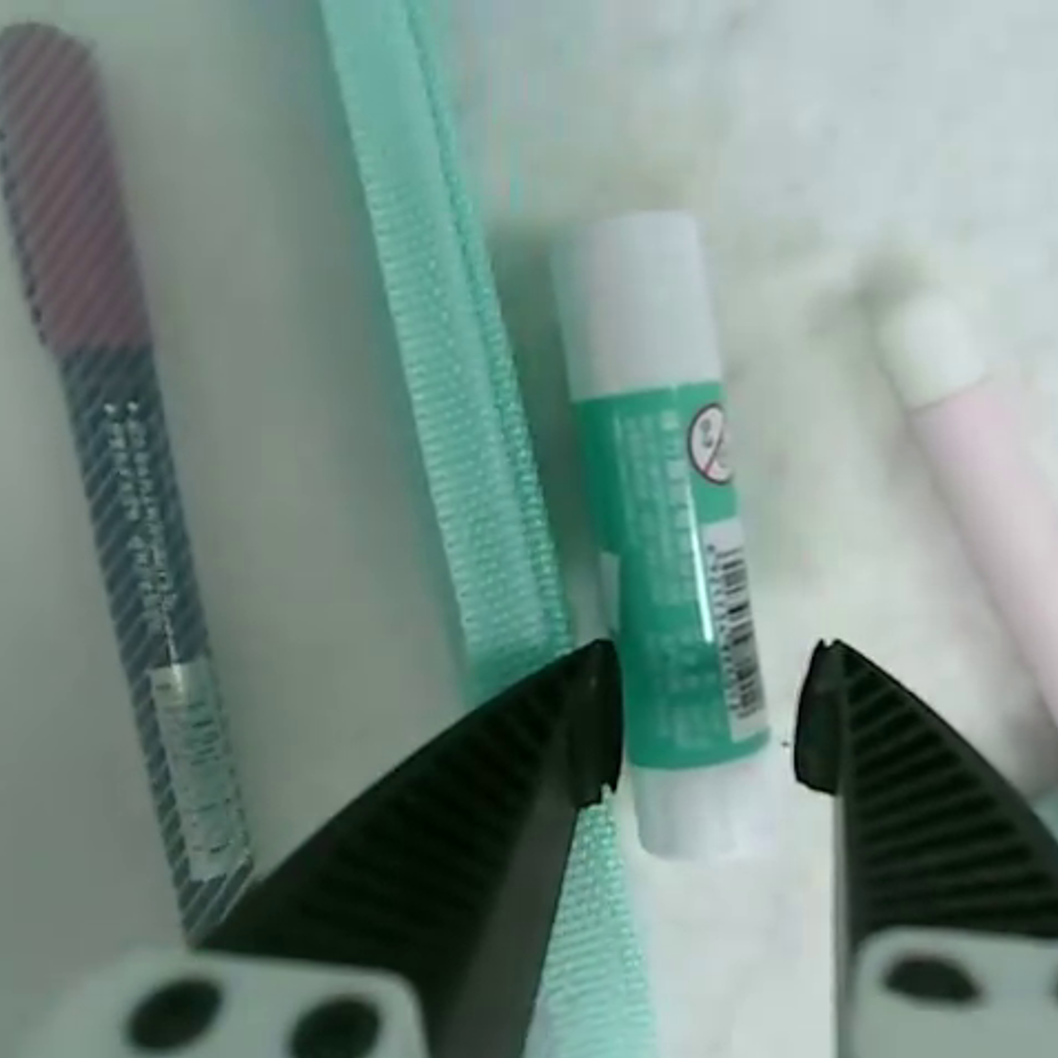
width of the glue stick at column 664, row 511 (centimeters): 2.1
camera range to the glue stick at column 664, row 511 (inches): 5.4
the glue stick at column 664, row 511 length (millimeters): 90
